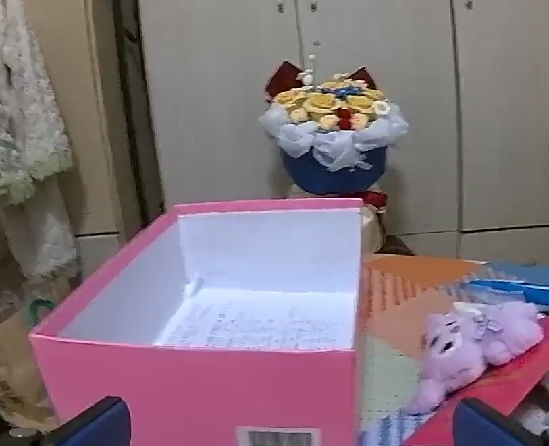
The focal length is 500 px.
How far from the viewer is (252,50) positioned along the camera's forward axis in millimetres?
1068

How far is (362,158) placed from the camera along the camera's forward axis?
87.9 cm

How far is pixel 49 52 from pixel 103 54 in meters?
0.145

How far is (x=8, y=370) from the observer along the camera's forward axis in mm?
1018

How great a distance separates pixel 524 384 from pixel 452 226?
93.6 cm

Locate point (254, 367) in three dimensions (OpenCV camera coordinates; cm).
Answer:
(-1.1, 7.5, 25.7)

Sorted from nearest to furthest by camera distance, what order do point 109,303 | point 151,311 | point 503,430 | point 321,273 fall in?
point 503,430
point 109,303
point 151,311
point 321,273

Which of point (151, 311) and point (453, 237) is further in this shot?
point (453, 237)

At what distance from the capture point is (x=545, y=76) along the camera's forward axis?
1054mm

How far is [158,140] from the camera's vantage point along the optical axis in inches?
44.51

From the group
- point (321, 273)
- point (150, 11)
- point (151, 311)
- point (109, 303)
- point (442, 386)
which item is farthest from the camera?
point (150, 11)

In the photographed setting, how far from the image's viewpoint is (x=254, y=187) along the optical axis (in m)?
1.155

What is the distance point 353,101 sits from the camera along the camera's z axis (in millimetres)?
877

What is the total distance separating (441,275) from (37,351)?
1.546ft

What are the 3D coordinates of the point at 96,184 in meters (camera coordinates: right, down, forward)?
(-0.468, -0.109, 1.276)

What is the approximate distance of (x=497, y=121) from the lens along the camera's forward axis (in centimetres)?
109.1

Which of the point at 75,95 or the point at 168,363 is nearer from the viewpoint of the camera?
the point at 168,363

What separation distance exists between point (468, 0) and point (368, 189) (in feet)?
1.724

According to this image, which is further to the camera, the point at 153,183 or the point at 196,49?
the point at 153,183

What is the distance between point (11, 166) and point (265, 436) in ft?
3.291

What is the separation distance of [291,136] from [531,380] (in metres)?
0.640

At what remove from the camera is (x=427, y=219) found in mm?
1166

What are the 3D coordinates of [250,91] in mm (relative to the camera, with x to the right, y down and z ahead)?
(-53, -293, 1095)
